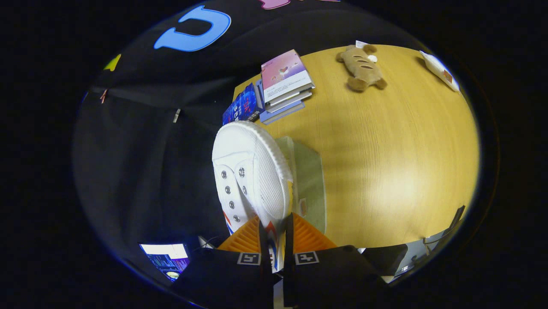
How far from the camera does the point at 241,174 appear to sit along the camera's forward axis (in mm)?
131

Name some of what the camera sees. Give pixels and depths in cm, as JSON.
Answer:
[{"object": "worktop", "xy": [385, 163], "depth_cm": 26.8}]

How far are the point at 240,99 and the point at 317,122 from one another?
0.356 metres

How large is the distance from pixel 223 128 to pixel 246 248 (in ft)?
0.447

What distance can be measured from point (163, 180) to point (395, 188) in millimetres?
1109

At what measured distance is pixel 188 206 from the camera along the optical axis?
77.0 cm

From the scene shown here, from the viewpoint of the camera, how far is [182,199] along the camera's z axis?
75.2cm

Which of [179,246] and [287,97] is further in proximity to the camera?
[179,246]

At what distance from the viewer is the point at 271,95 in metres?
0.387

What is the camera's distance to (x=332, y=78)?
14.87 inches

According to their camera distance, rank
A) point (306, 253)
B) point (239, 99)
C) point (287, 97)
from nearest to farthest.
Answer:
point (306, 253) → point (287, 97) → point (239, 99)

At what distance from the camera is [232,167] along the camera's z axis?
137 millimetres

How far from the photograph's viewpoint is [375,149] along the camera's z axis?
0.289m

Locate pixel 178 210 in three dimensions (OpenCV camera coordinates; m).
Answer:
(-0.666, 0.391, 0.718)

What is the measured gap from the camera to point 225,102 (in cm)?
93.6

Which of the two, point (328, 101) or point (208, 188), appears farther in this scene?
point (208, 188)

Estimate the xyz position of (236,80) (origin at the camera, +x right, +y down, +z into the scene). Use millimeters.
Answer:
(-257, -568, 715)

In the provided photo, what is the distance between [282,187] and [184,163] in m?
0.914
